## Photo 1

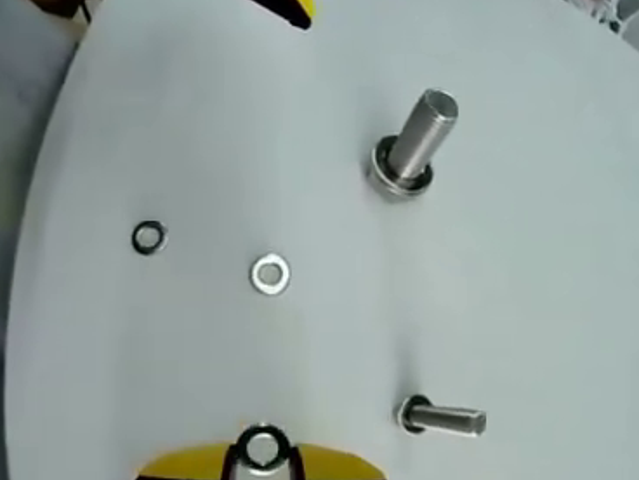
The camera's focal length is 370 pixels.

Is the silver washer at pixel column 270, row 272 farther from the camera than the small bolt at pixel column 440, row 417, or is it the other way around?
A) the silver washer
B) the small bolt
A) the silver washer
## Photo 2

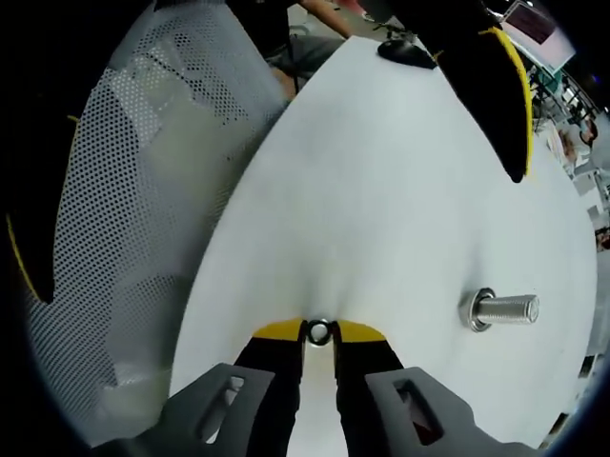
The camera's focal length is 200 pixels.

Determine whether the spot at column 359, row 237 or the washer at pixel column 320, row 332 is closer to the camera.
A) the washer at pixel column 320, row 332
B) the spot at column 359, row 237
A) the washer at pixel column 320, row 332
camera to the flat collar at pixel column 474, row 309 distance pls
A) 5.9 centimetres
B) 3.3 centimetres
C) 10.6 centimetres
C) 10.6 centimetres
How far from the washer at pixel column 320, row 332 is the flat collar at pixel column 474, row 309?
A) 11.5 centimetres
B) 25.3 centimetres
A) 11.5 centimetres
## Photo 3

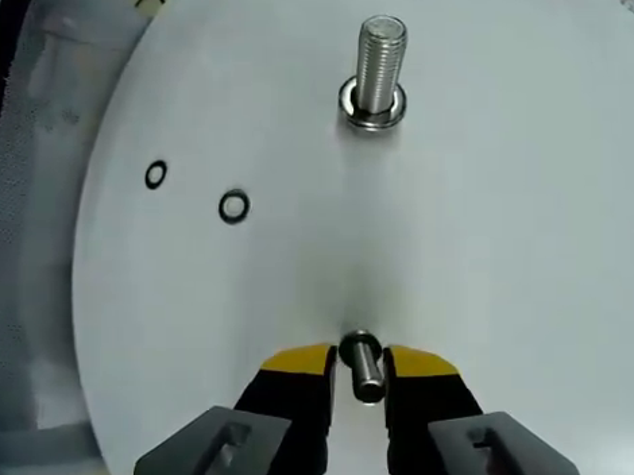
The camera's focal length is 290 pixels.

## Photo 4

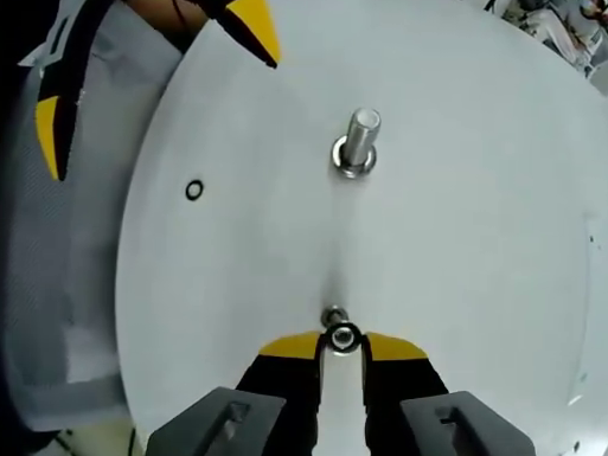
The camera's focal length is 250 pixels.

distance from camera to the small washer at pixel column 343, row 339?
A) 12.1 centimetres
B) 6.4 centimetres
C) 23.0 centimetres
A) 12.1 centimetres
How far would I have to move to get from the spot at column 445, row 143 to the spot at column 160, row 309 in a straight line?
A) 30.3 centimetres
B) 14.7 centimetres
A) 30.3 centimetres
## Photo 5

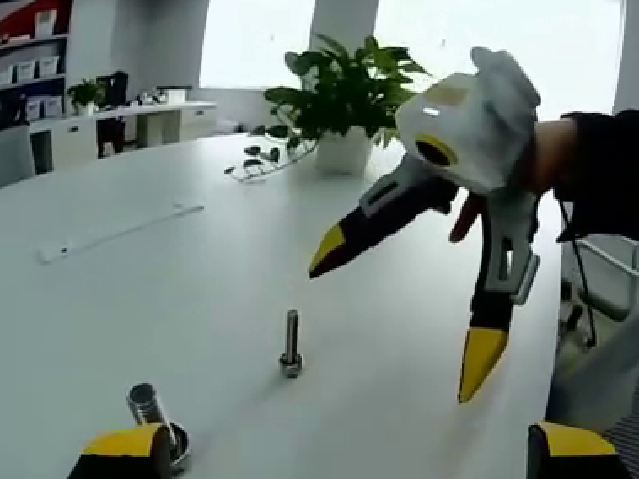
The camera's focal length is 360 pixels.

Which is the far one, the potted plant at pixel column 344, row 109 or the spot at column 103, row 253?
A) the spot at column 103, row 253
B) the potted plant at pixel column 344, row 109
B) the potted plant at pixel column 344, row 109
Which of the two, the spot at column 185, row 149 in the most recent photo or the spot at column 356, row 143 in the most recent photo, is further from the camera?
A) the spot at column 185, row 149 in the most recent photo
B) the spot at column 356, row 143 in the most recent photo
A) the spot at column 185, row 149 in the most recent photo
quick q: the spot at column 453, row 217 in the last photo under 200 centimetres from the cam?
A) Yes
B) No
A) Yes
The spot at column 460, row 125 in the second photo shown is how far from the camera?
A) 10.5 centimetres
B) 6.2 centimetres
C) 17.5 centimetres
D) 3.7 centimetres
C) 17.5 centimetres
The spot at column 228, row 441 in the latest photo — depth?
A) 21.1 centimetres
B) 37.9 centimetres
A) 21.1 centimetres
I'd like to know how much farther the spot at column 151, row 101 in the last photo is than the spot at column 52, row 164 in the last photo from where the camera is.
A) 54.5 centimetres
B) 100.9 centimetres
B) 100.9 centimetres
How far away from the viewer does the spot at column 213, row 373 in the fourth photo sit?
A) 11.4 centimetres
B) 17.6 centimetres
B) 17.6 centimetres
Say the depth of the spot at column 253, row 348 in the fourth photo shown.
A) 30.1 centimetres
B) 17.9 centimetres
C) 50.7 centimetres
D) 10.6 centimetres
B) 17.9 centimetres
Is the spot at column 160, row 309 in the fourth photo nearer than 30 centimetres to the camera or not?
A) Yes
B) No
A) Yes
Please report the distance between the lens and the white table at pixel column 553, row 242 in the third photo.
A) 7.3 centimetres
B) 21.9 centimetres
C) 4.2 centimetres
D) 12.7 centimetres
D) 12.7 centimetres
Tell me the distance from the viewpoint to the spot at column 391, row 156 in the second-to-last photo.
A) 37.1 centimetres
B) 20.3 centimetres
B) 20.3 centimetres
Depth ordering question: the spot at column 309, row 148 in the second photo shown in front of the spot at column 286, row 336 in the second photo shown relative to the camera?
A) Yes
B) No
B) No
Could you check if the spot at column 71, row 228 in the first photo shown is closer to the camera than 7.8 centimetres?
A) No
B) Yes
A) No
